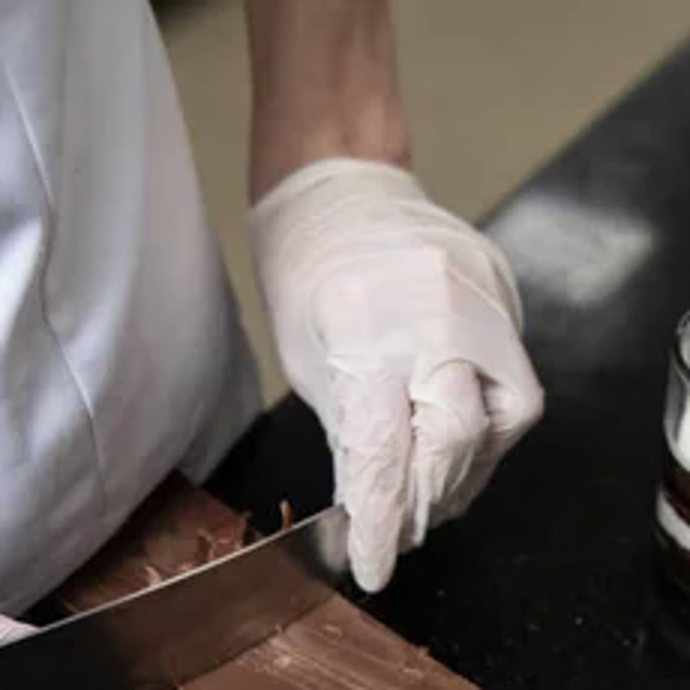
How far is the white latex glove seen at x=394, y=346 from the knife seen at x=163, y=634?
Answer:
Around 12.8 centimeters, point to point.
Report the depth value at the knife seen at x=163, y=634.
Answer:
56.3 centimeters or so.
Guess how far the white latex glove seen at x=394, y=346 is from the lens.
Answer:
Estimated at 61.8 centimeters.
